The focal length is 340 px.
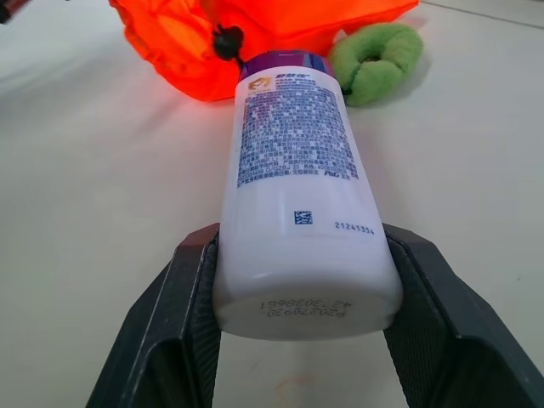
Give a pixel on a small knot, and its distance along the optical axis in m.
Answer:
(223, 40), 0.173 m

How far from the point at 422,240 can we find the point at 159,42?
187mm

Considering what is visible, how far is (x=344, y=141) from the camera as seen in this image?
0.334ft

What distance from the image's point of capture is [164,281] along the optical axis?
67 millimetres

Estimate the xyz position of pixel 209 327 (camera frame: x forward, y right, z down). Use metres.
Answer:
(0.069, -0.012, 0.025)

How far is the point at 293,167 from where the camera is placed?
0.086m

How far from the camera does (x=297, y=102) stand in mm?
109

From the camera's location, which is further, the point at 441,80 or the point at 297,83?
the point at 441,80

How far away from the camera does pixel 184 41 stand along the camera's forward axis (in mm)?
195

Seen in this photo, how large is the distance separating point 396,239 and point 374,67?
0.148 metres

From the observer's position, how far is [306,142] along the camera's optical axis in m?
0.093

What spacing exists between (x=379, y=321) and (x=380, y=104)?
0.476 feet

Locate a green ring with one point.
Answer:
(376, 59)

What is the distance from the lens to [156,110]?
216 mm

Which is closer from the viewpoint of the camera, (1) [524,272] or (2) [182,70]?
(1) [524,272]

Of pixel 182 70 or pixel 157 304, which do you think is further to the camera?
pixel 182 70

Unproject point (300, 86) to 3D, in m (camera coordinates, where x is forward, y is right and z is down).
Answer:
(0.118, 0.011, -0.041)

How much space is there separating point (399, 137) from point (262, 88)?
0.088 metres

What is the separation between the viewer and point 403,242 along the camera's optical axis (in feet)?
0.249
